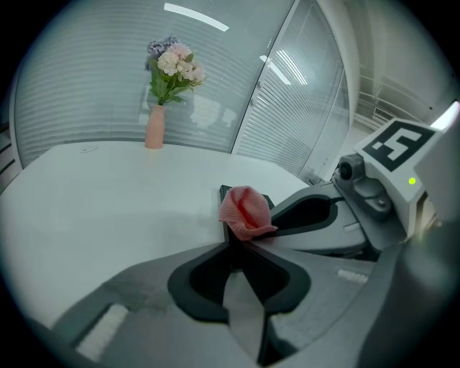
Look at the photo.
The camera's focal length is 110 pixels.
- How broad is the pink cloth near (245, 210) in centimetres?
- around 4.7 centimetres
